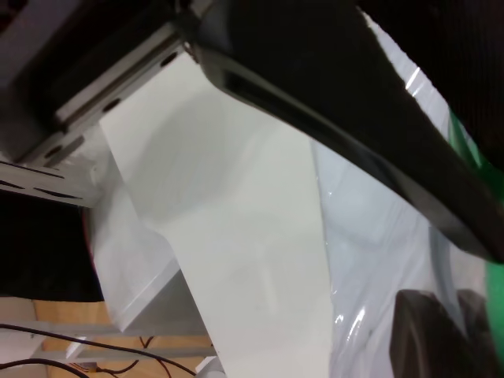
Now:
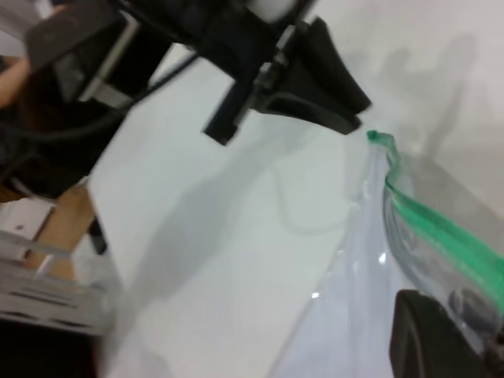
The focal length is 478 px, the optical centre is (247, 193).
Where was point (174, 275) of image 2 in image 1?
[174, 149]
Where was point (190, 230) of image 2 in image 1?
[193, 98]
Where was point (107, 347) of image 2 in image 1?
[95, 220]
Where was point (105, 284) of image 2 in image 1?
[91, 156]
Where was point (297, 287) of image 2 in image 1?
[325, 171]
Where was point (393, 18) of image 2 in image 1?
out of view
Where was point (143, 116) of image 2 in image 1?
out of view
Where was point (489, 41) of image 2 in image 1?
out of view
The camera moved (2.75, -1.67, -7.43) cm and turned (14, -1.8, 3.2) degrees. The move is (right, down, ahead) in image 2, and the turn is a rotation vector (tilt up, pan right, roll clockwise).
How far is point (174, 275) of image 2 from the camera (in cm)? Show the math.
Match in image 1: (174, 149)
Lens distortion: small
Corrected for the turn = (174, 149) rotated by (-14, 1.8, -3.2) degrees = (190, 270)
Disparity in x = 190 − 174 = 16 px
Pixels from centre = 190 − 247 = -57 px
Depth = (focal length × move right − pixels from centre × move ahead) ÷ disparity = (478 × 2.75 − (-57) × (-7.43)) ÷ 16 = (1314.5 − 423.51) ÷ 16 = 890.99 ÷ 16 = 55.7 cm
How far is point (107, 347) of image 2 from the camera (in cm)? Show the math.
Match in image 1: (95, 220)
Lens distortion: small
Corrected for the turn = (95, 220) rotated by (-14, 1.8, -3.2) degrees = (110, 349)
Disparity in x = 110 − 107 = 3 px, too small to triangulate
Depth by eye ≈ 111.4 cm
